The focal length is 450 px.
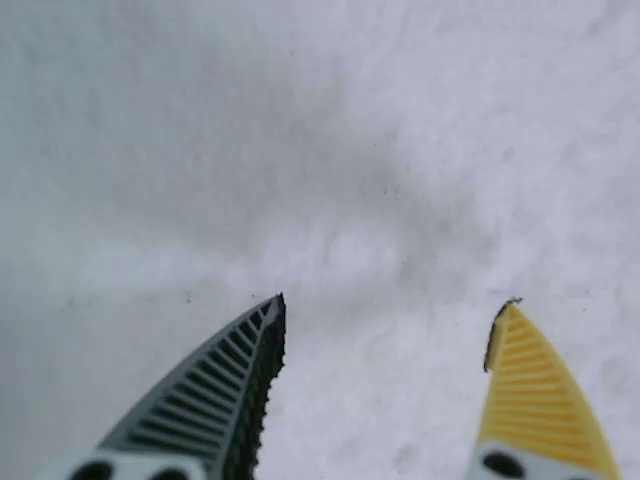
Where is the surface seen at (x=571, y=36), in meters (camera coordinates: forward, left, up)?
(0.142, -0.079, 0.064)

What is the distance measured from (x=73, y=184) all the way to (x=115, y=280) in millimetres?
32

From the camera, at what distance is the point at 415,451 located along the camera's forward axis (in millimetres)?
160

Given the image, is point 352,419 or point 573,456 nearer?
point 573,456

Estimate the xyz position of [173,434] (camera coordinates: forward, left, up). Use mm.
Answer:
(83, 27, -35)

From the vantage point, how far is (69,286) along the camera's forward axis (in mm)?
142

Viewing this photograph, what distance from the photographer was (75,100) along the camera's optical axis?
0.442 feet

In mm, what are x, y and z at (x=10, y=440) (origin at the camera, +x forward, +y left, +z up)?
(148, 102, -66)

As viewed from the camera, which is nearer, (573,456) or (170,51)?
(573,456)

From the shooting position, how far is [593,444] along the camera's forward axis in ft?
0.26

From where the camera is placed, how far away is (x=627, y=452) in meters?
0.17

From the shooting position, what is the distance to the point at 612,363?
0.16 metres

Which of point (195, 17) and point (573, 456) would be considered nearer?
point (573, 456)

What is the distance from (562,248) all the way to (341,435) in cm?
9.9

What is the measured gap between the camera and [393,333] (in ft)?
0.50

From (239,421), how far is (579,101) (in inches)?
5.49

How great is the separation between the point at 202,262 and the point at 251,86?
57 mm

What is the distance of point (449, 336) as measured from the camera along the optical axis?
0.15 m

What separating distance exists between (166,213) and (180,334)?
4.0 cm

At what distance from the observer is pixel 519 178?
0.485 ft

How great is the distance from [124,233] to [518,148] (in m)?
0.13
